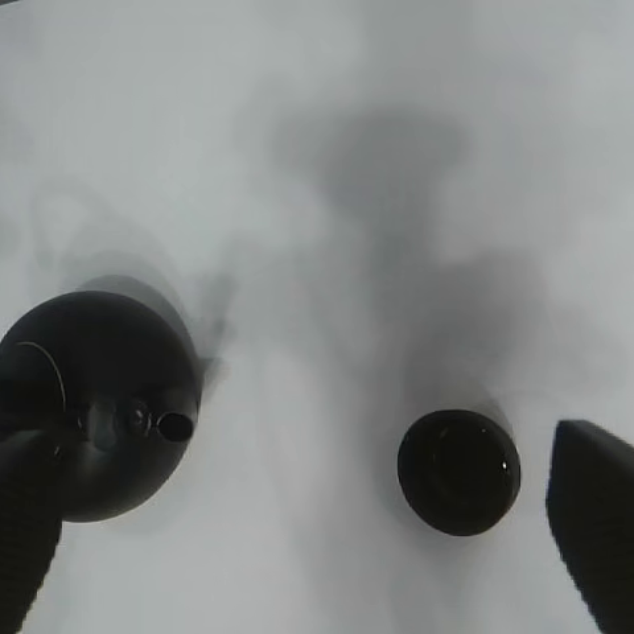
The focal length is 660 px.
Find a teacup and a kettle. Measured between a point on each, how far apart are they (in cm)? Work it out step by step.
Teacup: pixel (460, 470), depth ≈ 29.0 cm
Kettle: pixel (97, 396), depth ≈ 31.8 cm
Offset across the image ≈ 16.9 cm
Depth offset = 31.8 − 29.0 = 2.8 cm
Total distance = √(offset across the image² + depth offset²) = √(16.9² + 2.8²) = 17.1 cm
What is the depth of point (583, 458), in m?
0.11
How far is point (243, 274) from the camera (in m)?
0.38
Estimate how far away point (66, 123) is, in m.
0.47
